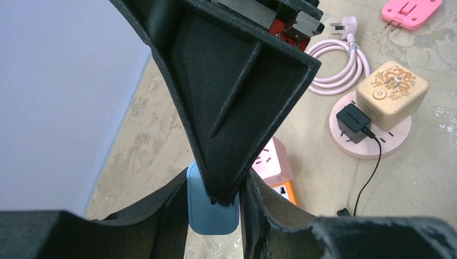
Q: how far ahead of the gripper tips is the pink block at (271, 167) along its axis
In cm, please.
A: 8.5cm
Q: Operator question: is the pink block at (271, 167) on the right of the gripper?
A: yes
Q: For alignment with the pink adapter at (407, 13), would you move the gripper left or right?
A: right
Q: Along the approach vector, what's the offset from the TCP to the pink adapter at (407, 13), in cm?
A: 29.3cm
